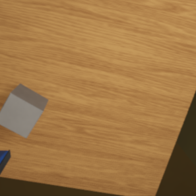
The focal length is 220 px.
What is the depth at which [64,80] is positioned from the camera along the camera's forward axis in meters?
0.395

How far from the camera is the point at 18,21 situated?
358mm

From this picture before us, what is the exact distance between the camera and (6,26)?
35.9cm

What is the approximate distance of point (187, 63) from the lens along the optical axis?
39.9cm

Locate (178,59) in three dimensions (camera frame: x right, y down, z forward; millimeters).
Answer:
(144, -68, 396)

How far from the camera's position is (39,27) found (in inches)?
14.29

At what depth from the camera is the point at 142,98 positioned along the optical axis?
0.416 metres

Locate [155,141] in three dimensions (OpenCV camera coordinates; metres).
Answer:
(0.116, 0.088, 0.448)

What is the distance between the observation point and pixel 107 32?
37.3 cm

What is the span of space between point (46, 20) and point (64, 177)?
1.038 feet

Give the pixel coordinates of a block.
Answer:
(21,110)

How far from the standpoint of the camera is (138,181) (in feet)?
1.572
